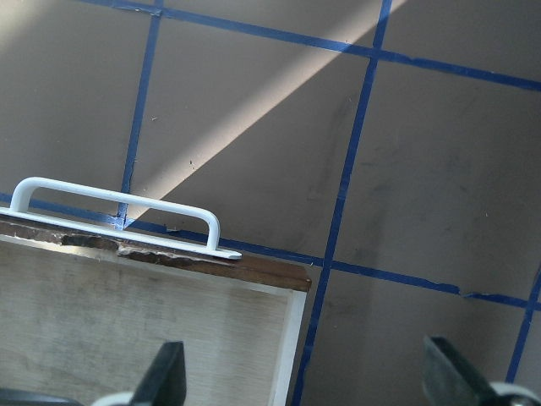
**Question:** Quick one: lateral offset from the jaws to the handle at pixel column 23, row 192, in cm? Round it. Positive means right.
**Answer:** -21

**Question:** What depth does the camera see the handle at pixel column 23, row 192 at, in cm? Round it.
**Answer:** 30

**Question:** In the wrist cam view, is the handle at pixel column 23, row 192 up or down from where the gripper points, and by how much, in cm? Round it. Positive means down.
**Answer:** -5

